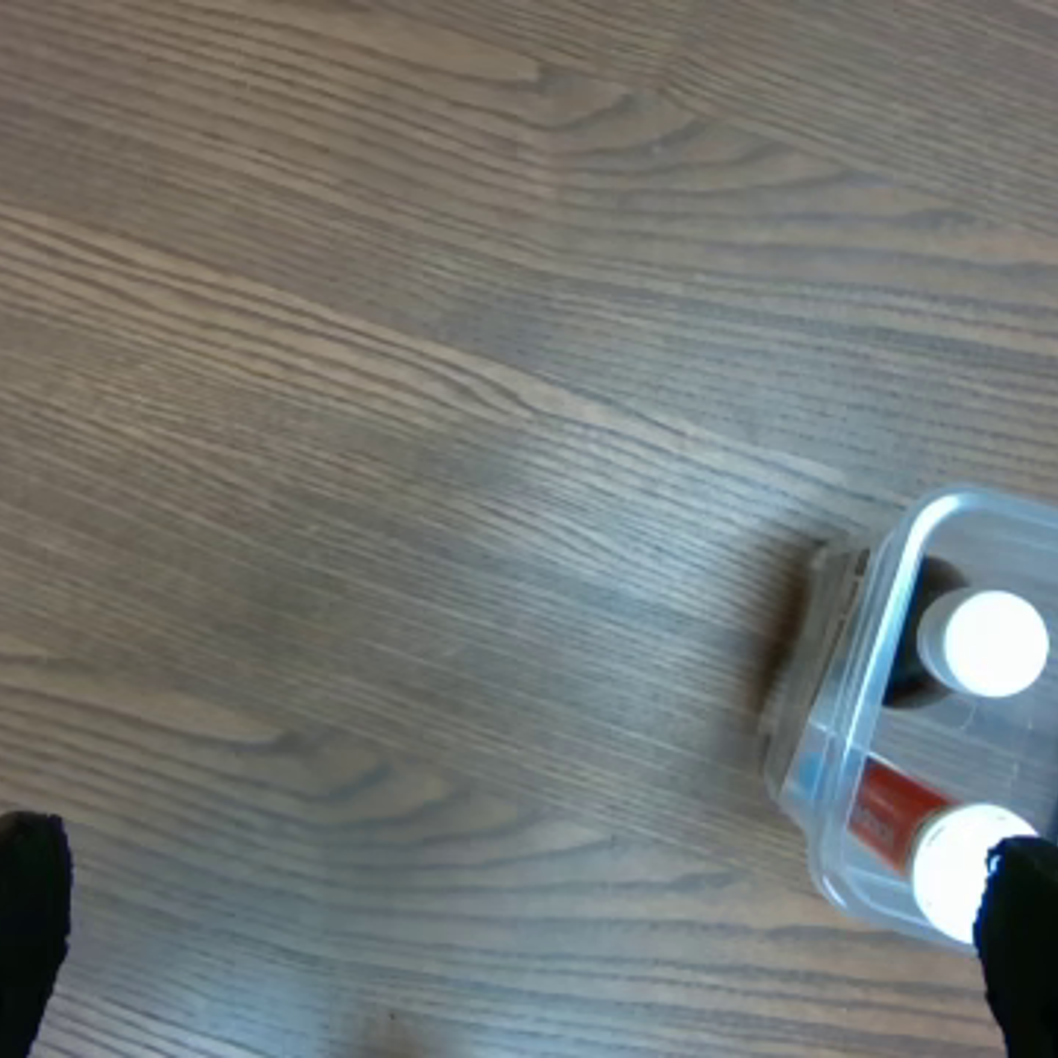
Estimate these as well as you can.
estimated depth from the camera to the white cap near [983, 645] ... 0.261 m
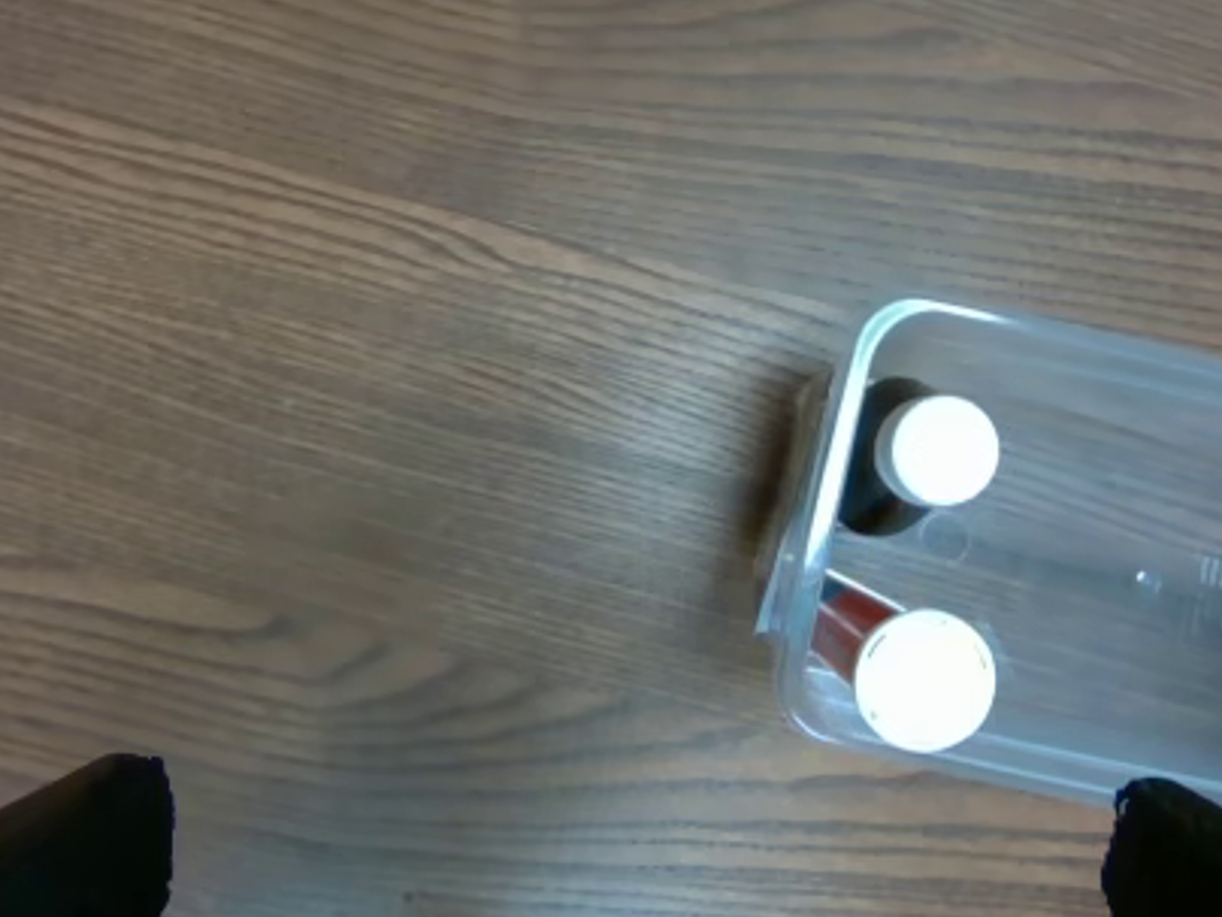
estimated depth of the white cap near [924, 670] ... 0.236 m
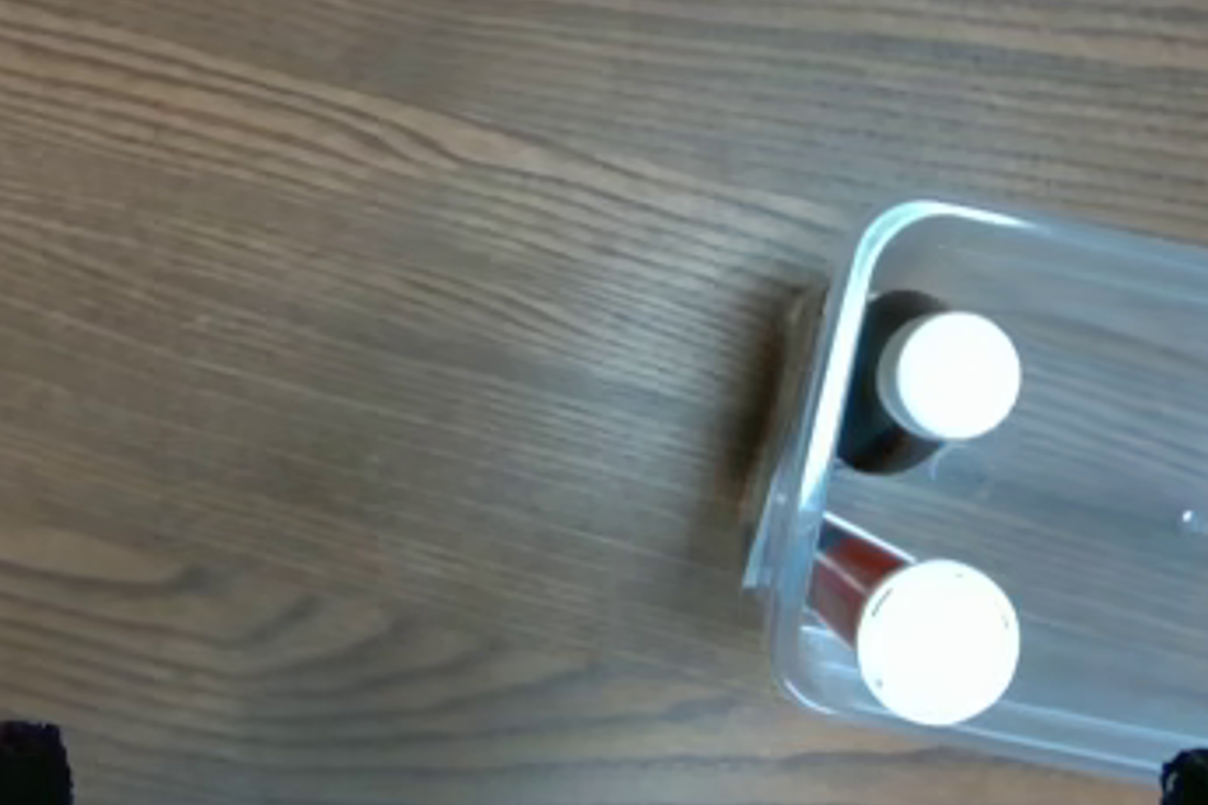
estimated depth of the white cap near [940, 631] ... 0.236 m
